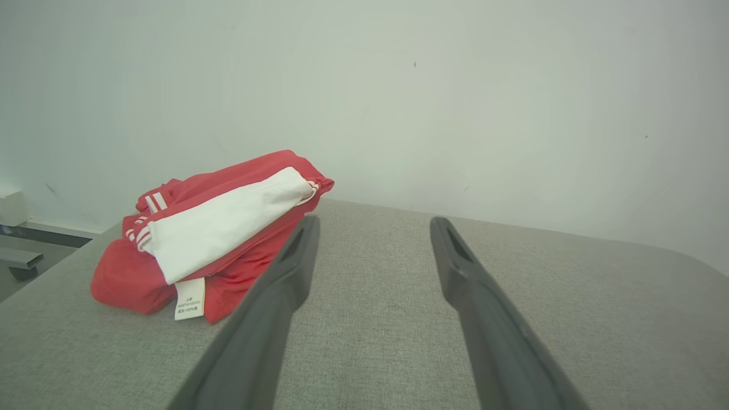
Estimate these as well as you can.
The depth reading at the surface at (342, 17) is 0.530 m.
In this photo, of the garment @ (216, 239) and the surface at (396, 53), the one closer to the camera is the garment @ (216, 239).
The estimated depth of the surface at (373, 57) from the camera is 0.558 m.
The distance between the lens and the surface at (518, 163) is 0.644 m.
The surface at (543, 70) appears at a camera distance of 0.562 m.
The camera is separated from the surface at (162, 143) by 0.638 m.
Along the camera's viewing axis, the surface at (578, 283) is 0.362 m out.
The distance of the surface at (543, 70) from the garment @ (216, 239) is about 0.677 m.
